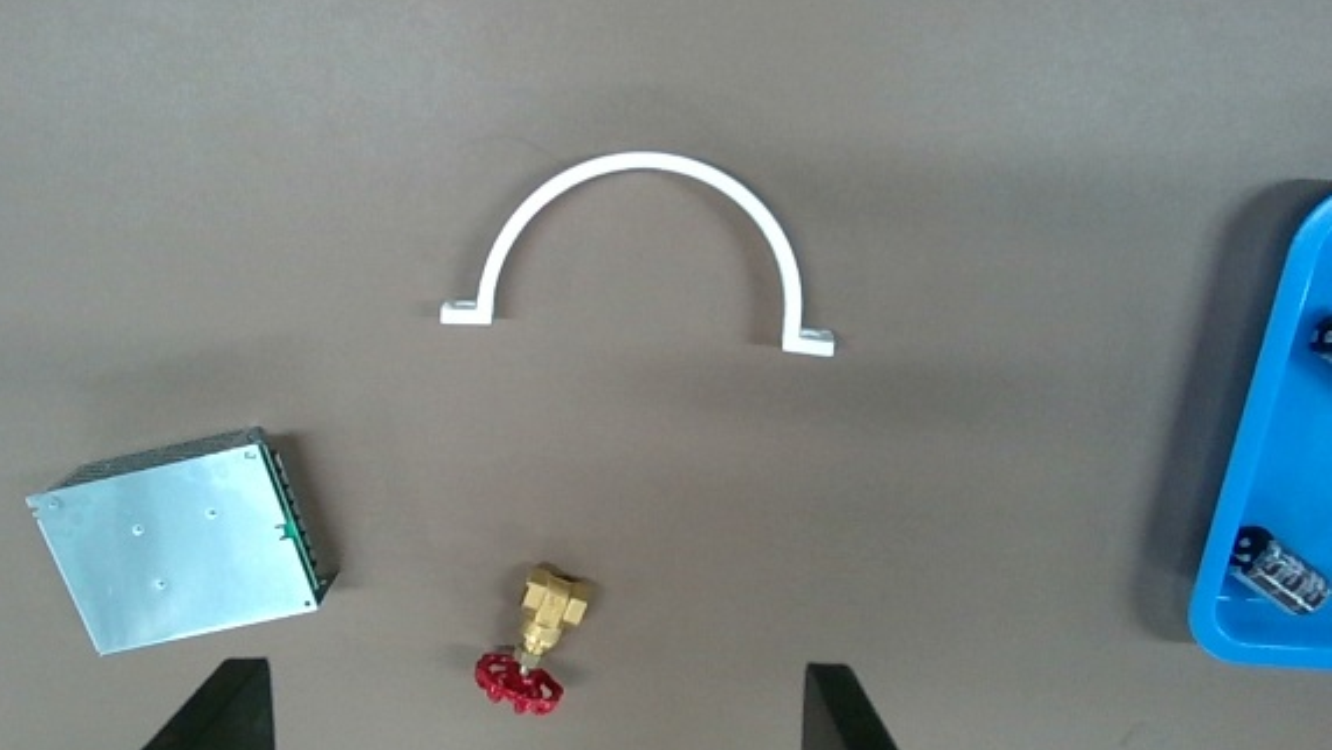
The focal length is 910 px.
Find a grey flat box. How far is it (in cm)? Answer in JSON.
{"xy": [187, 536], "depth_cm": 47.2}
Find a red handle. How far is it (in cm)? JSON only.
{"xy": [518, 685], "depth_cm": 49.9}
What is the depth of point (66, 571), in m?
0.478
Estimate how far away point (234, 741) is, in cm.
13.5
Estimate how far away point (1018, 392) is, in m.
0.483
